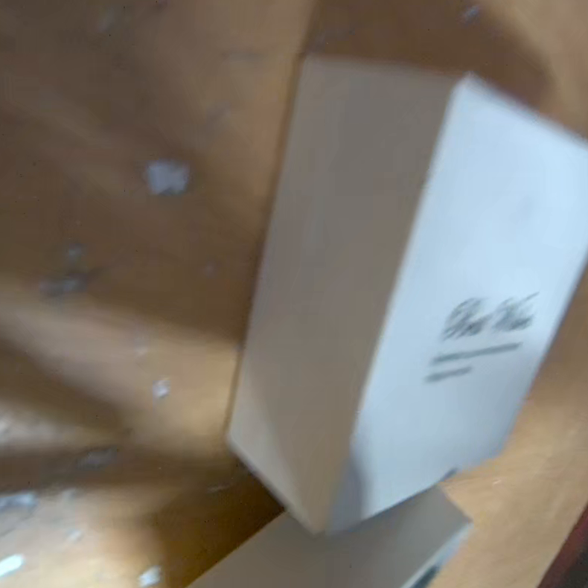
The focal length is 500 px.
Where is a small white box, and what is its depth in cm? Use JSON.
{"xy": [443, 202], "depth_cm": 8.0}
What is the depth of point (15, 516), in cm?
9.6
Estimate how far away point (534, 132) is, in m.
0.088
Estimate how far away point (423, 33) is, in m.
0.108
